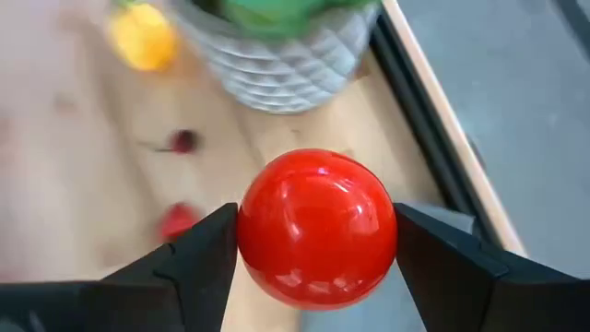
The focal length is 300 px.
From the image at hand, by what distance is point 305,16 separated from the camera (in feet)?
0.435

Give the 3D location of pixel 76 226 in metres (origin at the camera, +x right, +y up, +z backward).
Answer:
(-0.187, -0.053, -0.256)

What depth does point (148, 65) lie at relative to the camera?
248mm

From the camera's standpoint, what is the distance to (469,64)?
111.5 cm

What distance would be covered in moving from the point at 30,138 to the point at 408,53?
0.345 meters

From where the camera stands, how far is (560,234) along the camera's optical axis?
100.8 cm

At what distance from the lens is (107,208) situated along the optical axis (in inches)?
10.15

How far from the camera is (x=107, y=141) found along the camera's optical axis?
26.6cm

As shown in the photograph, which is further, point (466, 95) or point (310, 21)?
point (466, 95)

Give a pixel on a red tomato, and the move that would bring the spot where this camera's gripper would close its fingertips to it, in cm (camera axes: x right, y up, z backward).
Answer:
[316,229], offset (-0.4, 0.0, 2.2)

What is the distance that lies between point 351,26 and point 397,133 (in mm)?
129

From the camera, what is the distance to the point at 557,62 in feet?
3.642

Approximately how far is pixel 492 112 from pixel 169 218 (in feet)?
3.972

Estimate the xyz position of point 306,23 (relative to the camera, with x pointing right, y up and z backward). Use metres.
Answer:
(0.005, 0.063, -0.134)

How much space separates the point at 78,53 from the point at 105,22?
39 millimetres

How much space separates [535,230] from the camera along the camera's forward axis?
3.306ft

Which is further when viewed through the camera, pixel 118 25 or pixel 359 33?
pixel 118 25
